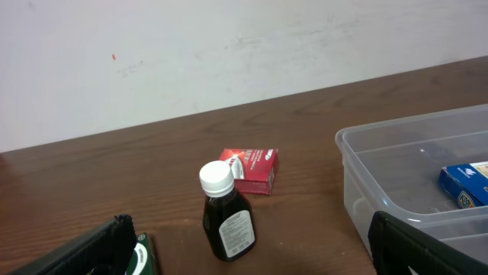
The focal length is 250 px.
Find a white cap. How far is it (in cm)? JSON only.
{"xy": [216, 173], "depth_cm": 22.1}
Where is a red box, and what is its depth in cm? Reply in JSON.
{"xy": [253, 163], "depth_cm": 35.0}
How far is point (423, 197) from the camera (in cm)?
29.0
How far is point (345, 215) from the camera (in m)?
0.29
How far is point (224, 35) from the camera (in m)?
0.53
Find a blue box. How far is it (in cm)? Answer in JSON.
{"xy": [463, 178], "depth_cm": 26.7}
